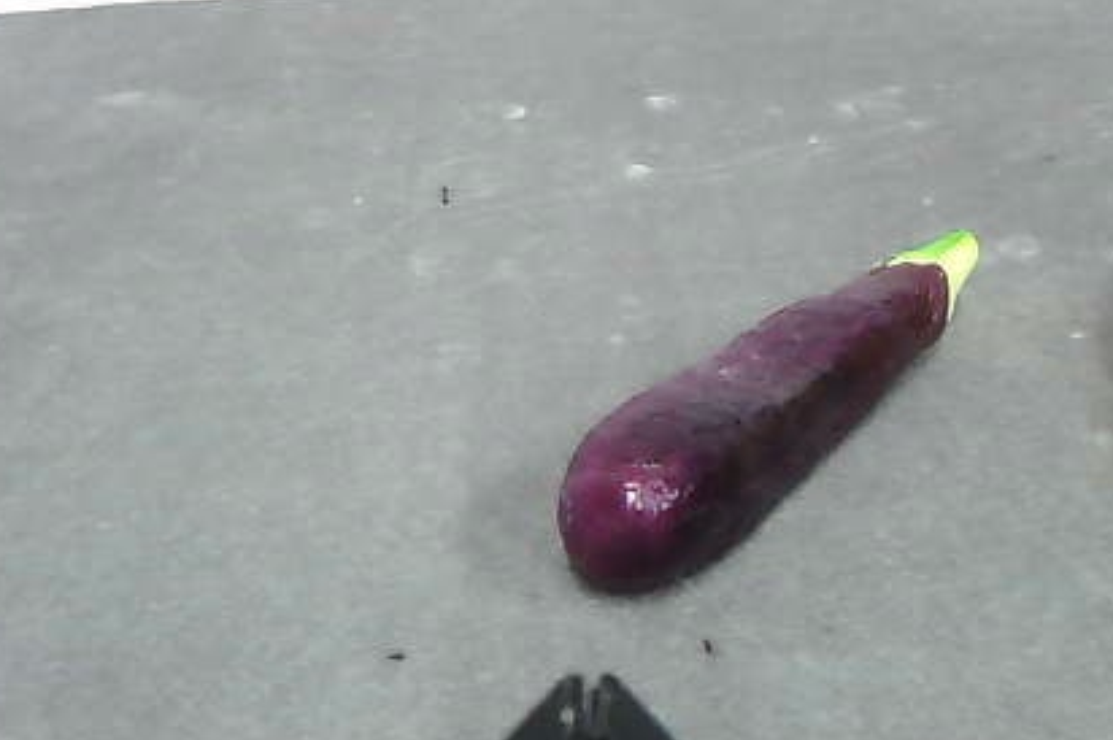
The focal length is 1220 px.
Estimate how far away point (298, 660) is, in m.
0.29
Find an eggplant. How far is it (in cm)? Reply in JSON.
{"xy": [684, 468], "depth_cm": 27.3}
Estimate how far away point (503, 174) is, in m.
0.49
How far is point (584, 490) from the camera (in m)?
0.27
